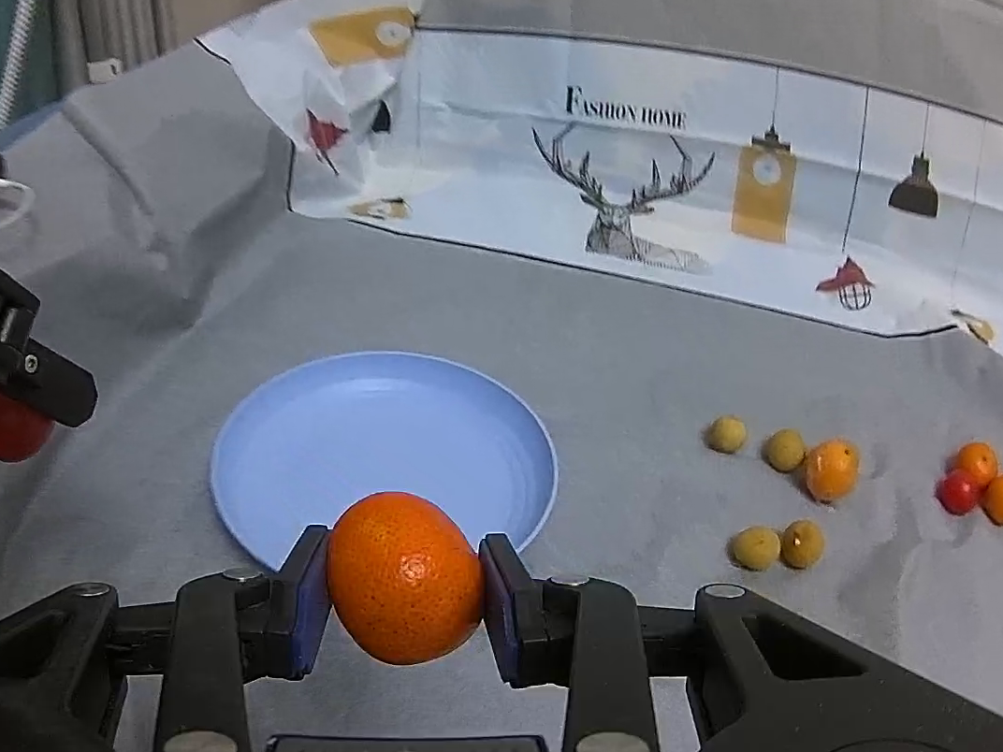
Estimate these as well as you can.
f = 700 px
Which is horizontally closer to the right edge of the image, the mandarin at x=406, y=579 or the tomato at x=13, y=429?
the mandarin

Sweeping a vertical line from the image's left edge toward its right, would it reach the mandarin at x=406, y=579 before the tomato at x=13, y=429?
no

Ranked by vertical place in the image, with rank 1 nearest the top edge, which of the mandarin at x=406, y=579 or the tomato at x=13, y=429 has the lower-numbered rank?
the tomato

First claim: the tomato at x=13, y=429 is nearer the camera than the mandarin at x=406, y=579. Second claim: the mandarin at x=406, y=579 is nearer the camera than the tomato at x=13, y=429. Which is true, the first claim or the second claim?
the second claim

